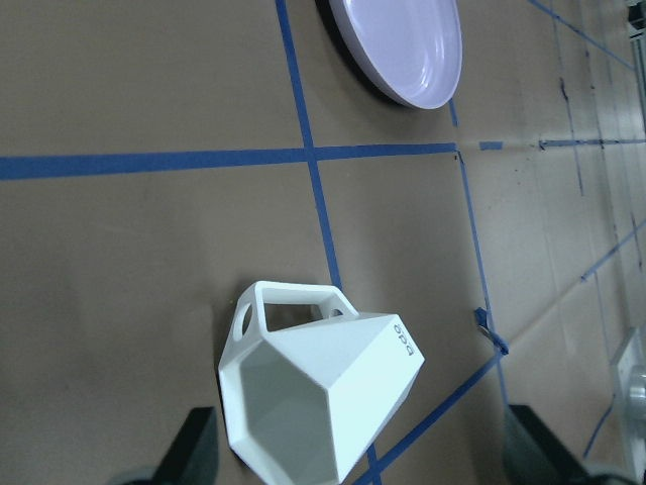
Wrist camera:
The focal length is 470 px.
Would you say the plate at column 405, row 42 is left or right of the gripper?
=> right
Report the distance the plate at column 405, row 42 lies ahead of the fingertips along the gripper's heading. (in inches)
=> 11.9 in
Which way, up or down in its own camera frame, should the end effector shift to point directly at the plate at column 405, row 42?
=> up
